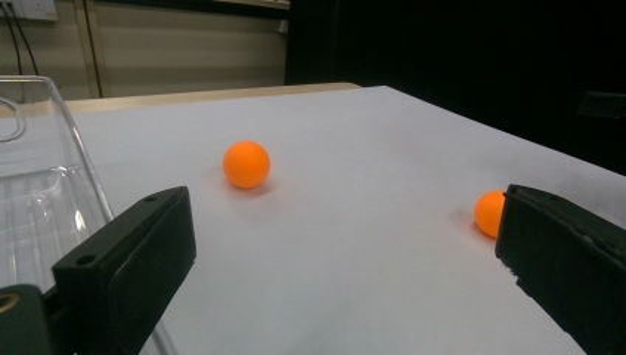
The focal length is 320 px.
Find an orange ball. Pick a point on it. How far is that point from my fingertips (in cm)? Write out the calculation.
Where the fingertips would meet: at (340, 198), depth ≈ 11.4 cm
Orange ball: at (247, 157), depth ≈ 26.2 cm
Forward = object depth - fingertip depth = 26.2 - 11.4 = 14.8 cm
Right of the fingertips ≈ -6.3 cm
Down from the fingertips ≈ -2.4 cm
Distance = √(forward² + right² + down²) = √(14.8² + (-6.3)² + (-2.4)²) = 16.3 cm
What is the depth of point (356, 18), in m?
1.256
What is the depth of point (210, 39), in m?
1.541
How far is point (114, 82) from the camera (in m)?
1.355
